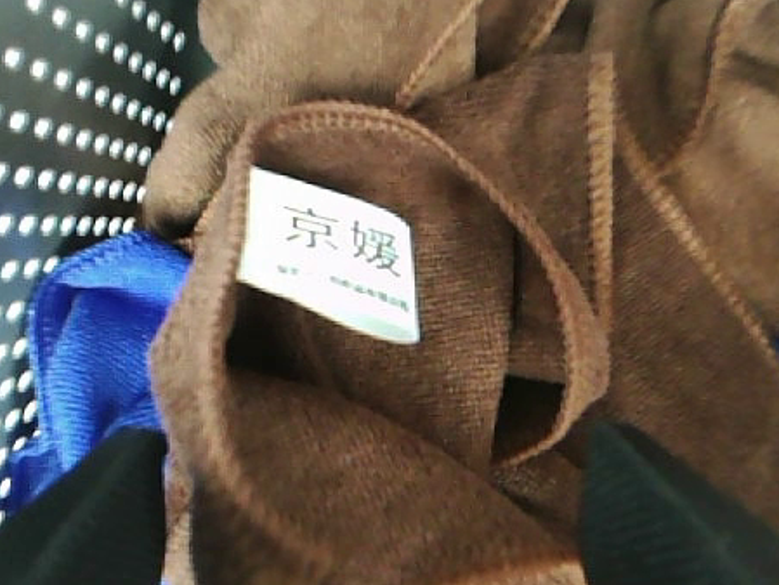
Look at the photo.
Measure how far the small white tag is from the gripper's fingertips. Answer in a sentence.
It's 4.0 centimetres.

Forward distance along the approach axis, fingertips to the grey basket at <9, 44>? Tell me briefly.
4.8 centimetres along the approach axis.

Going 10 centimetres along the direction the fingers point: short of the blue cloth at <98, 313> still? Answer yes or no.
No.

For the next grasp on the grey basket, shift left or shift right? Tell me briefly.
My answer: left.

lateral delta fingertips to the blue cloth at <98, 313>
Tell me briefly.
Should be 6.1 centimetres to the left.

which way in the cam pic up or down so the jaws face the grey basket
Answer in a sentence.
Head up to aim at the grey basket.

